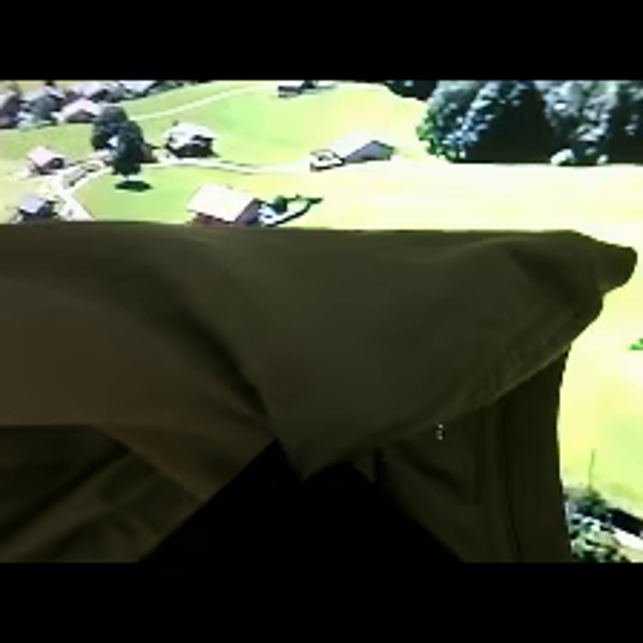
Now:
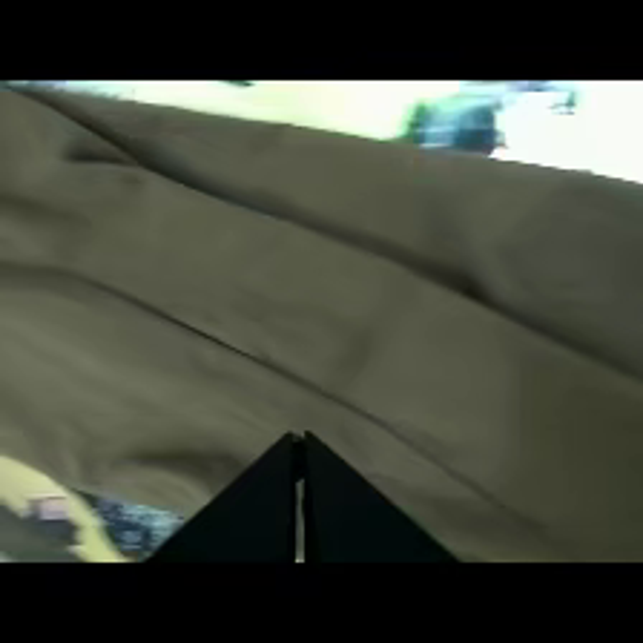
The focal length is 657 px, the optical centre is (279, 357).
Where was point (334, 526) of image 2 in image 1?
on the gripper
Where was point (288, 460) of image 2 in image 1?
on the gripper
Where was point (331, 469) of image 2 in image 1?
on the gripper
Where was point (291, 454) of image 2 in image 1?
on the gripper
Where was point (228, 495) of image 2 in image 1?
on the gripper
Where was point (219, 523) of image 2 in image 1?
on the gripper
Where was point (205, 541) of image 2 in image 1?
on the gripper
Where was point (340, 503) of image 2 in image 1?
on the gripper
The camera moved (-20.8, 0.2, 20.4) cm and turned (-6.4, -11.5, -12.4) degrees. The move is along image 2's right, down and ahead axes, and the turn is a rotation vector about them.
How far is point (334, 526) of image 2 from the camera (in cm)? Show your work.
Same point in image 1: it moves with the camera, so can't triangulate
Estimated depth ≈ 13.4 cm
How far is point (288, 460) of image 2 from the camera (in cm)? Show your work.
Same point in image 1: it moves with the camera, so can't triangulate
Estimated depth ≈ 17.8 cm
